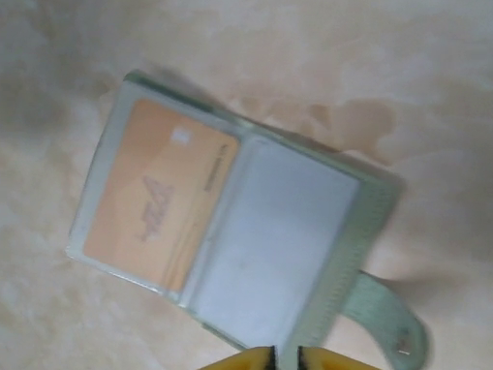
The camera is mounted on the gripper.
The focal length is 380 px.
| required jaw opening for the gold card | 5 cm. |
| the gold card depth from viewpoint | 19 cm. |
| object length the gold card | 9 cm. |
